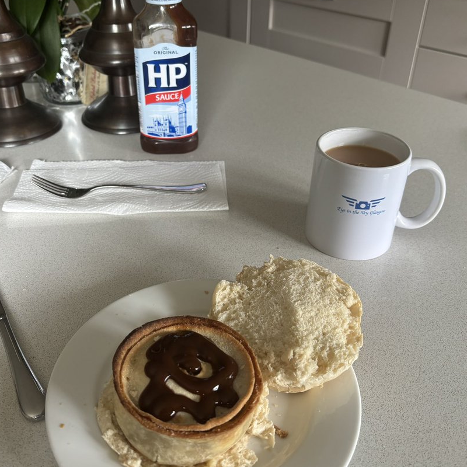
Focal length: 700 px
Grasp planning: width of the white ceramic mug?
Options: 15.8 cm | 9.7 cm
9.7 cm
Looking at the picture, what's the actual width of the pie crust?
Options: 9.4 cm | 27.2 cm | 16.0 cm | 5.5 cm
9.4 cm
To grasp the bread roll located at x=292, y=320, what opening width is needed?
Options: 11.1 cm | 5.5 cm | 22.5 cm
11.1 cm
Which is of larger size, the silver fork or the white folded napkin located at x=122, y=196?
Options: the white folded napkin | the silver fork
the white folded napkin
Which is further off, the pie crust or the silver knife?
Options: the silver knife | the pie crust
the silver knife
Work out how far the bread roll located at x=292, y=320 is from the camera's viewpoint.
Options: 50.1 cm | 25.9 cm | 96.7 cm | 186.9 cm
50.1 cm
